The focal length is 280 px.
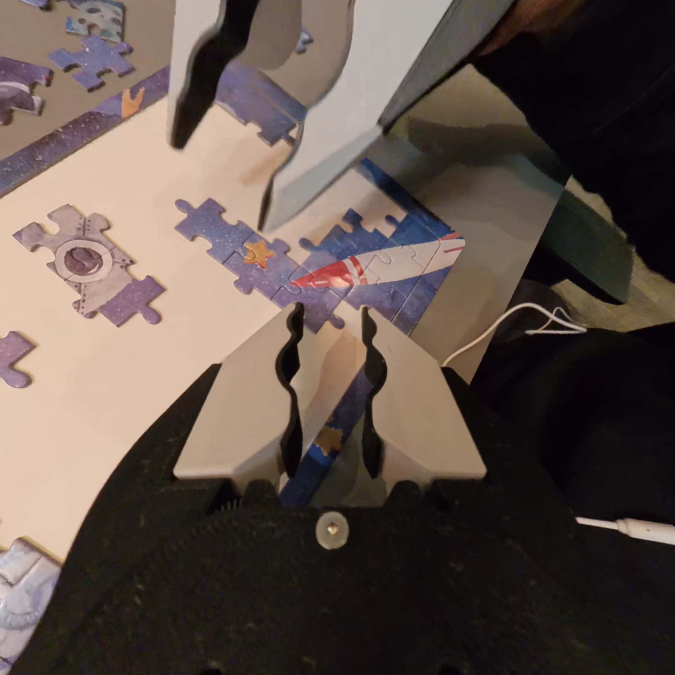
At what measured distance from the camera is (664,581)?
0.326 feet

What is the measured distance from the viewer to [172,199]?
155 mm

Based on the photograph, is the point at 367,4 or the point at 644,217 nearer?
the point at 367,4

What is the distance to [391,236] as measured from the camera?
7.40 inches

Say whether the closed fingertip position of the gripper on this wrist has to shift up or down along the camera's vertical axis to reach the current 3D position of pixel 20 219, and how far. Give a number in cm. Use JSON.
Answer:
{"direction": "up", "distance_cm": 4.1}

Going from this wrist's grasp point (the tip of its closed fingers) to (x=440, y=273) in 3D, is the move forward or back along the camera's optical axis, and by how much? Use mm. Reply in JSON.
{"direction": "forward", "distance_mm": 39}

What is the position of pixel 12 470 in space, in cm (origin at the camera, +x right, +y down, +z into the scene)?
(-12.8, 5.2, 11.2)

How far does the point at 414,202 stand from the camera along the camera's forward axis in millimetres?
200

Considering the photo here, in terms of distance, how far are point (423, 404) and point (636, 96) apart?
21.6 cm

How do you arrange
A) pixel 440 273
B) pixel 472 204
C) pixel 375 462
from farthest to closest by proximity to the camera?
pixel 472 204
pixel 440 273
pixel 375 462

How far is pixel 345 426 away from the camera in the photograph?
150 millimetres

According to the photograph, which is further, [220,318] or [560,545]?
[220,318]

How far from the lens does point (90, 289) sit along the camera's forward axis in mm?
134

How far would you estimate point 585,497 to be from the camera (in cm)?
11.9

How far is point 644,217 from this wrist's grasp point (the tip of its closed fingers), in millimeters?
243

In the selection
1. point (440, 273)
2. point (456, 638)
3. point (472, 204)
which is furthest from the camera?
point (472, 204)

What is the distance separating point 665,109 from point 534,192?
8.3 centimetres

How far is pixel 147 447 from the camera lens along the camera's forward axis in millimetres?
68

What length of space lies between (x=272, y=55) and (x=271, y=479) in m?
0.179

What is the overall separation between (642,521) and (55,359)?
24.2 centimetres

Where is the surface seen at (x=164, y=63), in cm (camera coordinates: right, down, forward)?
(-10.7, -17.0, 17.5)

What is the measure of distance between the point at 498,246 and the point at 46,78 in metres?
0.292

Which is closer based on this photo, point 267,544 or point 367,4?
point 267,544

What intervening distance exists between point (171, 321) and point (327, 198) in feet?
0.391

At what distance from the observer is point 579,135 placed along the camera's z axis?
0.589 ft

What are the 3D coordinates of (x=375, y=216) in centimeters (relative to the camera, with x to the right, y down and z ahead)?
(2.5, -8.1, 18.8)

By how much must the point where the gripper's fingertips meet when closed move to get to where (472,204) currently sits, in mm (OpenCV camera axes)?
(102, -86, 62)
